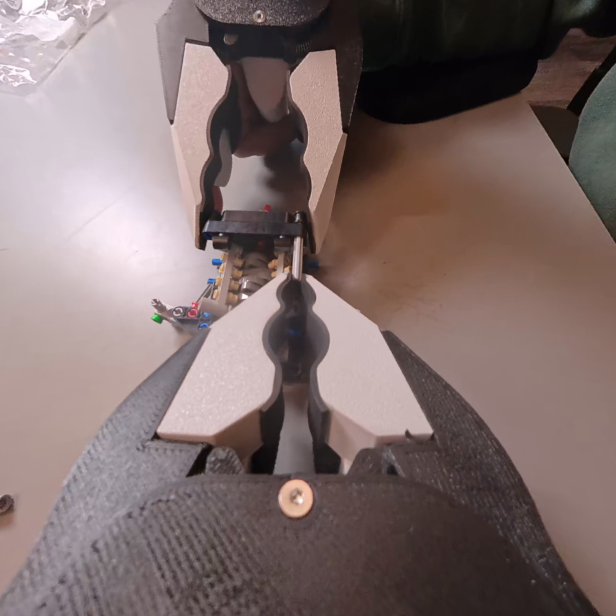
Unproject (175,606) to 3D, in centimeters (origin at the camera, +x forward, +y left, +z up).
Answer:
(3.9, 1.8, -4.1)

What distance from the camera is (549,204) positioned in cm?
21.9

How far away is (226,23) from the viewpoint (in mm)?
138

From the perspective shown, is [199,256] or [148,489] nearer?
[148,489]

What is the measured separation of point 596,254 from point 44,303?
371 mm

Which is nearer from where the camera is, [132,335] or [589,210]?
[132,335]

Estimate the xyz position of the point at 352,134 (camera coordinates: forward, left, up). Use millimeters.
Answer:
(255, -39, 156)

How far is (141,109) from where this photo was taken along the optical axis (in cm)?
27.2

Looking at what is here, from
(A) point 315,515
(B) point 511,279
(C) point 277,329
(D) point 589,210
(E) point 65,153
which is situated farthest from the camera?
(E) point 65,153

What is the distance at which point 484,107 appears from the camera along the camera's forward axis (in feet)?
0.89

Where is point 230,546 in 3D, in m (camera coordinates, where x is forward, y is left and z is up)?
(0.045, 0.012, -0.037)

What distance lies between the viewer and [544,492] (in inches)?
5.58

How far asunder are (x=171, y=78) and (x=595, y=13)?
0.34 metres

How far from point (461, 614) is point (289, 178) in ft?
0.81

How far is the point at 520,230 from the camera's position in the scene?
0.21 m

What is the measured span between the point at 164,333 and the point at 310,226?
0.361 ft

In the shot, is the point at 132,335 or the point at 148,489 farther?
the point at 132,335

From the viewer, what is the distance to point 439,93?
0.839 feet

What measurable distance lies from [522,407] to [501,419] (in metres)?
0.01

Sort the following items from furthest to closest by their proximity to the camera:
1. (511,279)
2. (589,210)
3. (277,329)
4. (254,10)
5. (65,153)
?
(65,153) → (589,210) → (511,279) → (254,10) → (277,329)

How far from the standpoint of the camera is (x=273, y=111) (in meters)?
0.19

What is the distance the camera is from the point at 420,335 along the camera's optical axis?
0.575 ft

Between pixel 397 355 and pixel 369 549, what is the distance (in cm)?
5.1
